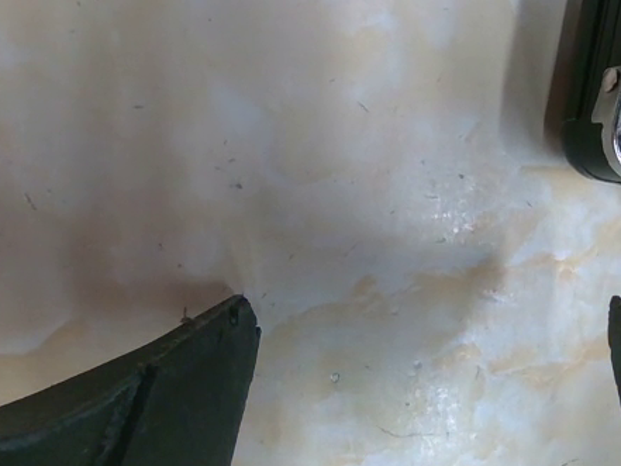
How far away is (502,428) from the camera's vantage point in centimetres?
17.7

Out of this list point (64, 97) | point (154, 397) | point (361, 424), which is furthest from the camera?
point (361, 424)

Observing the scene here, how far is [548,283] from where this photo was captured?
17.4 cm

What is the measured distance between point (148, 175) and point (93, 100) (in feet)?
0.066

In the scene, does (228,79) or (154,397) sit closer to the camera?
(154,397)

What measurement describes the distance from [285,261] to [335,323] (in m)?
0.022

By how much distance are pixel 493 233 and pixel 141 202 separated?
93 mm

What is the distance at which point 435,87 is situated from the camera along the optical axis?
16.2 centimetres

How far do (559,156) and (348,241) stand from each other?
2.67 inches

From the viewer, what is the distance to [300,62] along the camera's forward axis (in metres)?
0.156

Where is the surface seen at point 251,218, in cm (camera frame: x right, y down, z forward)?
(-1.4, -0.4, 15.9)

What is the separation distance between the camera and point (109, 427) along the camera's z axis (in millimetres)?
88

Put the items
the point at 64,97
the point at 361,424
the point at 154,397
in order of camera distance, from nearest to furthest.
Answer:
the point at 154,397 → the point at 64,97 → the point at 361,424

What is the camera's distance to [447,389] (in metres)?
0.172

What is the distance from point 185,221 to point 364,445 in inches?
3.07

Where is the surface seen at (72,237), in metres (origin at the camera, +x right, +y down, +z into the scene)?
(-0.054, 0.001, 0.153)

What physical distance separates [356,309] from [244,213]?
0.039 m

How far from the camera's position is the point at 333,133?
15.9cm

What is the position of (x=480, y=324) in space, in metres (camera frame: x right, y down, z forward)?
(0.050, 0.027, 0.172)

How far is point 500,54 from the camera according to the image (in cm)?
16.4

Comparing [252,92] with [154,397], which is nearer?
[154,397]

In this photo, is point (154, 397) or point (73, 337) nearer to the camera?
point (154, 397)

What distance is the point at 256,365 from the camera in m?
0.163
